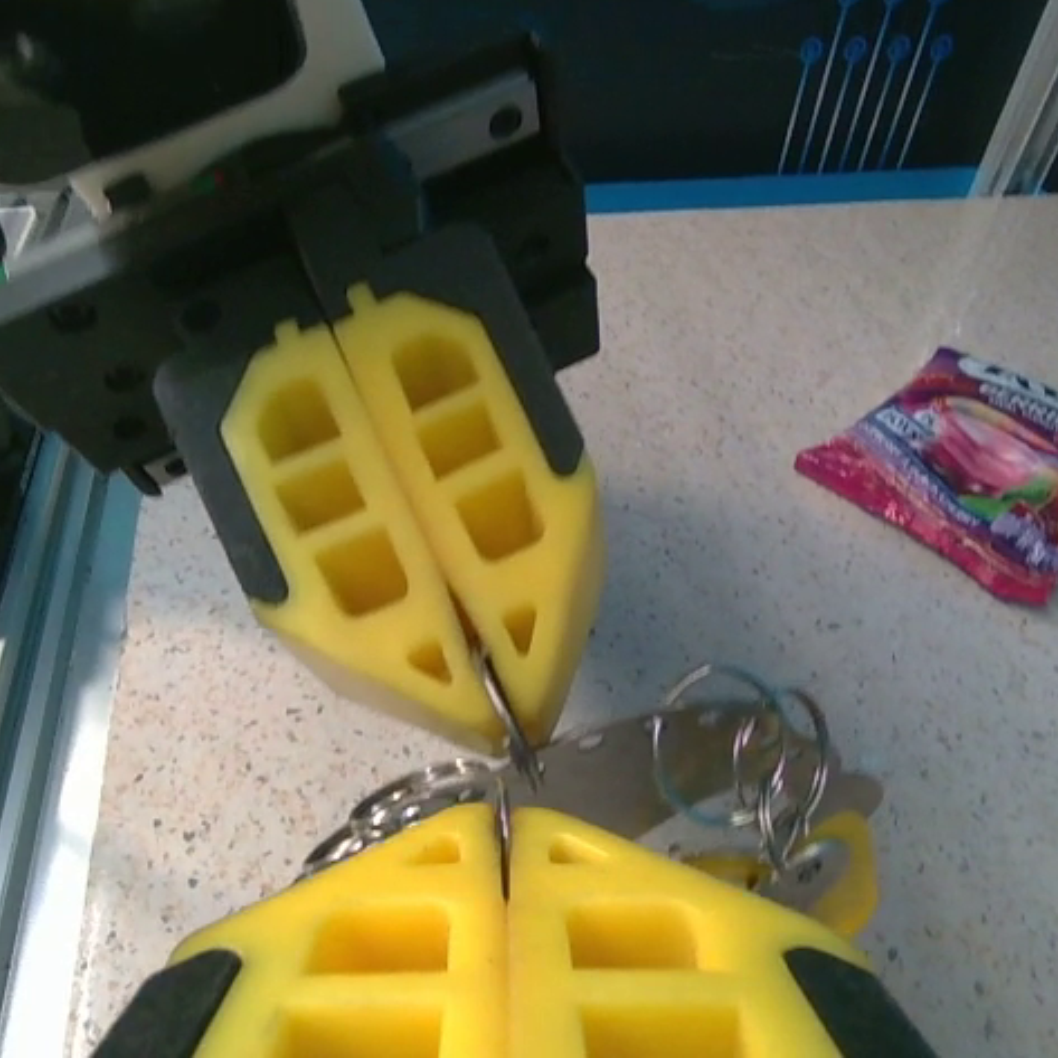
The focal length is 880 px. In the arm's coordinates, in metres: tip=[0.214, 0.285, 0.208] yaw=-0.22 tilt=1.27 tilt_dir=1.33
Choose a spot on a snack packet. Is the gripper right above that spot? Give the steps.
Snack packet: pixel (992, 464)
Spot straight below the gripper: below the picture
Gap right in the picture ≈ 0.243 m
Gap up in the picture ≈ 0.279 m
Picture right, in the arm's axes = (cos(yaw), sin(yaw)) = (cos(-0.22), sin(-0.22)) = (0.976, -0.218)
Picture up, in the arm's axes = (-sin(yaw), cos(yaw)) = (0.218, 0.976)
Move = gap right × picture right + gap up × picture up = 0.243 × (0.976, -0.218) + 0.279 × (0.218, 0.976) = (0.298, 0.219) m
Target = tip + move = (0.214, 0.285) + (0.298, 0.219) = (0.512, 0.504) m
Distance to move = √(0.298² + 0.219²) = 0.370 m
Lined up (within 0.02 m)? 0.370 ≥ 0.02, so no
